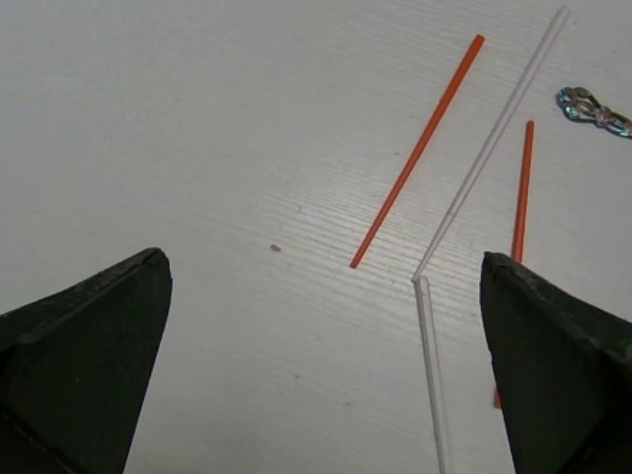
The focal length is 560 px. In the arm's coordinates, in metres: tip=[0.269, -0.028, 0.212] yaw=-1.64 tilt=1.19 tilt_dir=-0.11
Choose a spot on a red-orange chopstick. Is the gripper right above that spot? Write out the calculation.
Red-orange chopstick: at (447, 97)
Where the gripper would land: (308, 327)
Offset right in the picture ~ 0.093 m
Offset up in the picture ~ 0.154 m
Picture right, in the arm's axes = (cos(yaw), sin(yaw)) = (cos(-1.64), sin(-1.64)) = (-0.069, -0.998)
Picture up, in the arm's axes = (-sin(yaw), cos(yaw)) = (0.998, -0.069)
Move = offset right * picture right + offset up * picture up = 0.093 * (-0.069, -0.998) + 0.154 * (0.998, -0.069) = (0.147, -0.103) m
New position = tip + move = (0.269, -0.028) + (0.147, -0.103) = (0.416, -0.131) m
Distance to move = sqrt(0.147**2 + (-0.103)**2) = 0.179 m
Lined up (within 0.02 m)? 0.179 >= 0.02, so no
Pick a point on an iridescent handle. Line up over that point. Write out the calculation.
Iridescent handle: at (579, 107)
Where the gripper would land: (308, 327)
Offset right in the picture ~ 0.186 m
Offset up in the picture ~ 0.149 m
Picture right, in the arm's axes = (cos(yaw), sin(yaw)) = (cos(-1.64), sin(-1.64)) = (-0.069, -0.998)
Picture up, in the arm's axes = (-sin(yaw), cos(yaw)) = (0.998, -0.069)
Move = offset right * picture right + offset up * picture up = 0.186 * (-0.069, -0.998) + 0.149 * (0.998, -0.069) = (0.136, -0.196) m
New position = tip + move = (0.269, -0.028) + (0.136, -0.196) = (0.405, -0.224) m
Distance to move = sqrt(0.136**2 + (-0.196)**2) = 0.239 m
Lined up before moving (within 0.02 m)? 0.239 >= 0.02, so no
